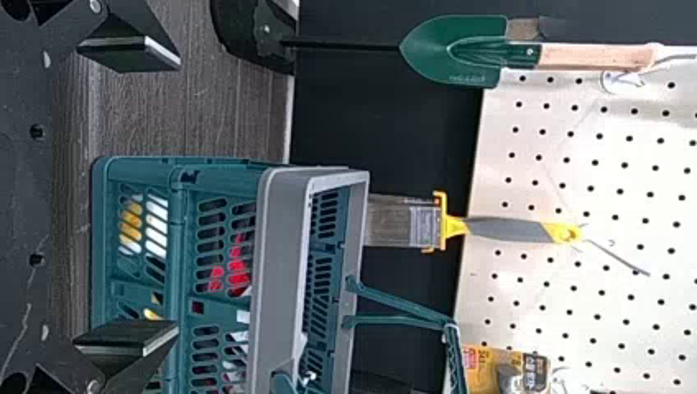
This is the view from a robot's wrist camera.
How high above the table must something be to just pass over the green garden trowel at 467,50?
About 16 in
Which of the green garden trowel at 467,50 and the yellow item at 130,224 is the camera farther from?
The green garden trowel
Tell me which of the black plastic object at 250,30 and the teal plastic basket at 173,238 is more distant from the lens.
The black plastic object
